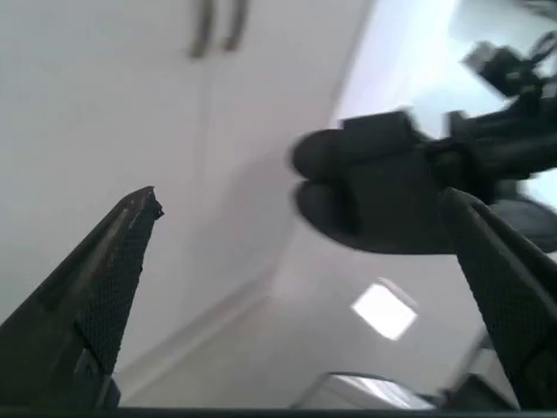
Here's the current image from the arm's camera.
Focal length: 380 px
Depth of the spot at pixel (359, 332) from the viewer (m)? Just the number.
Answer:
1.015
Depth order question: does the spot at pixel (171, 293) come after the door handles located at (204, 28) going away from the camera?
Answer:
Yes.
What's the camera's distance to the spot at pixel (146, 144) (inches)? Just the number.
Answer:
15.9
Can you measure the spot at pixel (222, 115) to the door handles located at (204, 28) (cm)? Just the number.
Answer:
11.5
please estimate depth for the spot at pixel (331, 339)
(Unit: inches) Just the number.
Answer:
38.5
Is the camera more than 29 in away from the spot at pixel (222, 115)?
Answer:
No.
